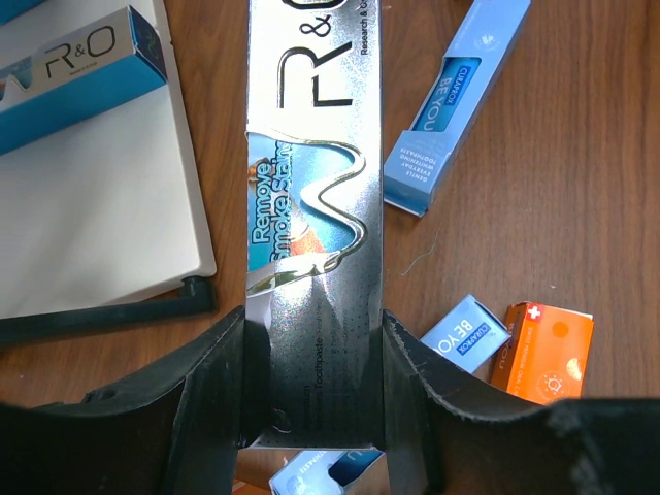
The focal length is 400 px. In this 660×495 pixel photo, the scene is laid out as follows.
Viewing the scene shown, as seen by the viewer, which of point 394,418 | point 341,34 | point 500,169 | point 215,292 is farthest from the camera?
point 215,292

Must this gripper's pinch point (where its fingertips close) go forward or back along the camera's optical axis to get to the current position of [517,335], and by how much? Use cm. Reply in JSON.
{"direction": "forward", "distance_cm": 7.9}

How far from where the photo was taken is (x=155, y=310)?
258 millimetres

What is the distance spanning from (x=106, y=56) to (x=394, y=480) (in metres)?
0.333

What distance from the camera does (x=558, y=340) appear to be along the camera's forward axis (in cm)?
21.8

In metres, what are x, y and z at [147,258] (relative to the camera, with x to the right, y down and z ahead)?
(-0.137, 0.006, 0.290)

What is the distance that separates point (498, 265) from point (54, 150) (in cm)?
36.7

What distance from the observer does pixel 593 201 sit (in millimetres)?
264

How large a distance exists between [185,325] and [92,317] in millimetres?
73

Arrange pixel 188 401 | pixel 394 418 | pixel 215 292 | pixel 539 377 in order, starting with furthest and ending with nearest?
1. pixel 215 292
2. pixel 539 377
3. pixel 394 418
4. pixel 188 401

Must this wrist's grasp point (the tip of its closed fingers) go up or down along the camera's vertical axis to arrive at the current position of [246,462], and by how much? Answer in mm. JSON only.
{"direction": "down", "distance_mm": 118}

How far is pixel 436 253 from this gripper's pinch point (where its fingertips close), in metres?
0.151

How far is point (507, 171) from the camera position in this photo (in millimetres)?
280

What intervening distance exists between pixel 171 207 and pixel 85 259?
0.259ft

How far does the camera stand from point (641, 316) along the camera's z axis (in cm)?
24.2

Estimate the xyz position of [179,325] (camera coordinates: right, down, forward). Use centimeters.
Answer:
(-11.8, 5.6, 30.2)

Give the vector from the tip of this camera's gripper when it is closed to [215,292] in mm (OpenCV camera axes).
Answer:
(-83, 7, 154)

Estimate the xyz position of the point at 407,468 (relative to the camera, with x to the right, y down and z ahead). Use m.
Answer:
(0.015, 0.047, 0.086)

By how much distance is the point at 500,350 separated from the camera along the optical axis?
0.797 ft

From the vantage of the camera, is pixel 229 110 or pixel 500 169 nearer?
pixel 500 169

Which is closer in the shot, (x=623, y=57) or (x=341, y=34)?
(x=341, y=34)

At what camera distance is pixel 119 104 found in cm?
33.1

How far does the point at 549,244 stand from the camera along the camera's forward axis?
0.863 ft

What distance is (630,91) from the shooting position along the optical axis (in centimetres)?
27.7

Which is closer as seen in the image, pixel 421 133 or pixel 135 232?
pixel 421 133

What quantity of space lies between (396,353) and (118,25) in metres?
0.330
